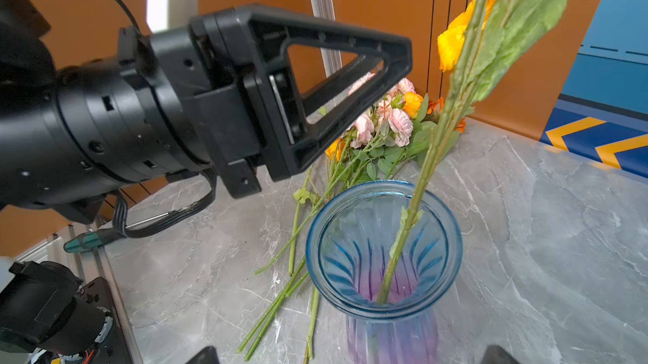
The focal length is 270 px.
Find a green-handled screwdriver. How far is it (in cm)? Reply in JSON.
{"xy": [89, 240], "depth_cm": 50.4}
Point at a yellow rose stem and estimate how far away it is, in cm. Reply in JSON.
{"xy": [458, 102], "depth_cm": 14.5}
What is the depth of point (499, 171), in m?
0.490
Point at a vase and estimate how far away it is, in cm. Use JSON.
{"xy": [363, 228], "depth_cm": 21.3}
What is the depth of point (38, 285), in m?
0.308
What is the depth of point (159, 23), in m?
0.106
